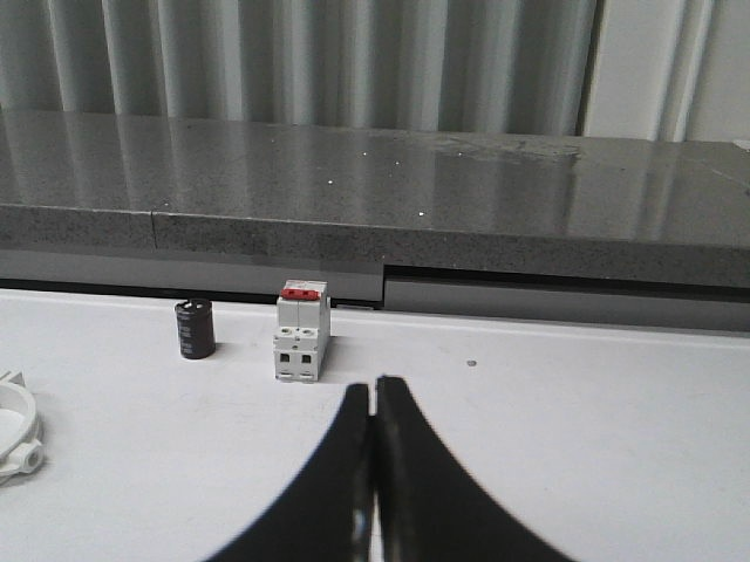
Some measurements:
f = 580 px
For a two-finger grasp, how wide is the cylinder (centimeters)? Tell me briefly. The physical width of the cylinder comes out to 2.9 cm.
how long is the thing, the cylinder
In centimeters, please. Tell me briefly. Judging from the image, the cylinder is about 5.2 cm long.
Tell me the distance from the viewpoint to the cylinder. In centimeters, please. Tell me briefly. In this image, the depth of the cylinder is roughly 48.6 cm.
